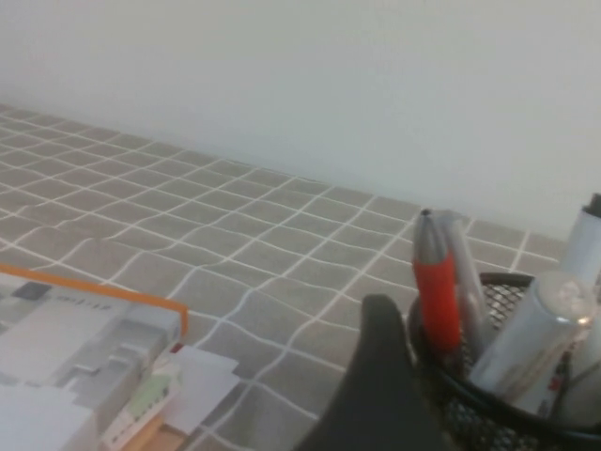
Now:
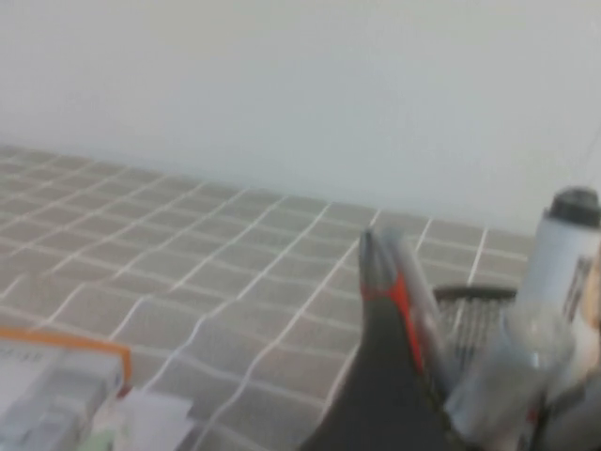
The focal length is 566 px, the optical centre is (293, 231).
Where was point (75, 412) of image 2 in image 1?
[139, 357]
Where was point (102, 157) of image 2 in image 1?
[160, 138]
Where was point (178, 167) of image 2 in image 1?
[231, 152]
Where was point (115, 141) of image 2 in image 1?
[174, 123]
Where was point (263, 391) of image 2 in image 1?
[303, 359]
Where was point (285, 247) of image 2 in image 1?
[329, 234]
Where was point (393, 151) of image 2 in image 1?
[441, 150]
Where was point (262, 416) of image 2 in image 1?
[301, 381]
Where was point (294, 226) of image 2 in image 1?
[338, 215]
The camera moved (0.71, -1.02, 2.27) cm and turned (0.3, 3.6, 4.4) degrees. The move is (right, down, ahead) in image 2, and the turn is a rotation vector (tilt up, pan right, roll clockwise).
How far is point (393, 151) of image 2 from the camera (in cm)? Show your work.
Match in image 1: (441, 150)
Lens distortion: small
Corrected for the turn = (441, 150) rotated by (-0.3, -3.6, -4.4) degrees = (397, 145)
Disparity in y = 145 - 151 = -6 px, too small to triangulate
Estimated depth ≈ 53.4 cm
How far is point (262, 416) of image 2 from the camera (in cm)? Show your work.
Match in image 1: (301, 381)
Lens distortion: small
Corrected for the turn = (301, 381) rotated by (-0.3, -3.6, -4.4) degrees = (277, 385)
Disparity in y = 385 - 416 = -31 px
Pixels from centre = 385 - 231 = 154 px
Depth = (focal length · move down - pixels from centre · move ahead) / disparity = (566 · (-1.02) - 154 · 2.27) / (-31) = (-577.32 - 349.58) / (-31) = -926.9 / (-31) = 29.9 cm
